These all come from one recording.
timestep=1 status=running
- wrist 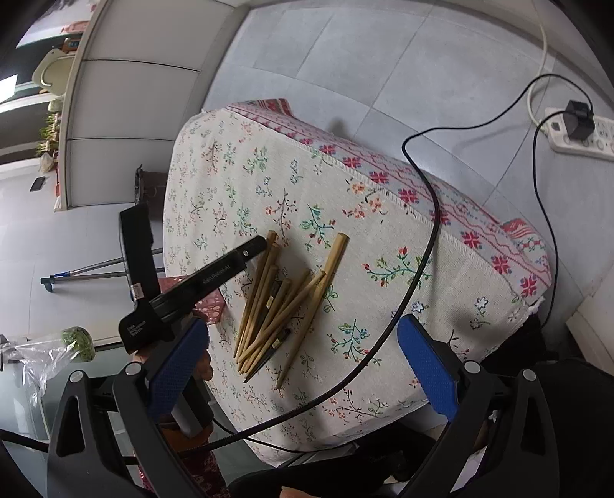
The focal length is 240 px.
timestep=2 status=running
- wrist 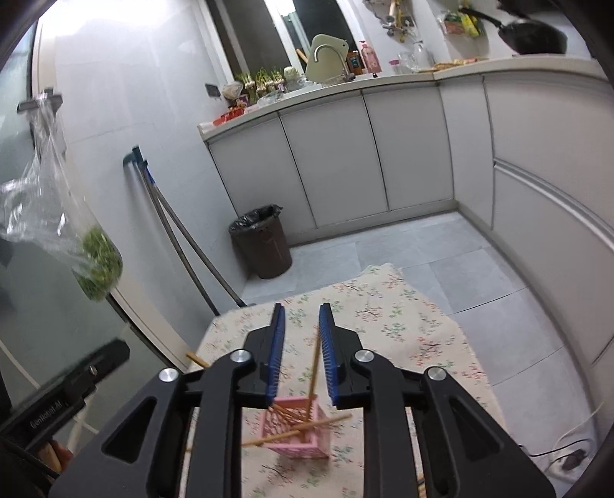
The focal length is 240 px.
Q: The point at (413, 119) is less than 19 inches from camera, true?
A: nope
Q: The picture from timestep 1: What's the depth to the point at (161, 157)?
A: The point at (161, 157) is at a depth of 41.8 inches.
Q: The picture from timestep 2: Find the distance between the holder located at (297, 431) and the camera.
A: Seen from the camera, the holder located at (297, 431) lies at a depth of 10.1 inches.
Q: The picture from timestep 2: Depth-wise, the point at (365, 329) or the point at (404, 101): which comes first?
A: Looking at the point at (365, 329) and the point at (404, 101), what sits nearer the lens is the point at (365, 329).
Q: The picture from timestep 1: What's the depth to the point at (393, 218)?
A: The point at (393, 218) sits 6.4 inches from the camera.
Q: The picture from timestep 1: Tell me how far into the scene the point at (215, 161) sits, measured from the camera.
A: Relative to the camera, the point at (215, 161) sits at a depth of 13.7 inches.
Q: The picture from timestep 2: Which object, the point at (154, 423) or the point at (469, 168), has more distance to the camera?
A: Between the point at (154, 423) and the point at (469, 168), the more distant from the lens is the point at (469, 168).
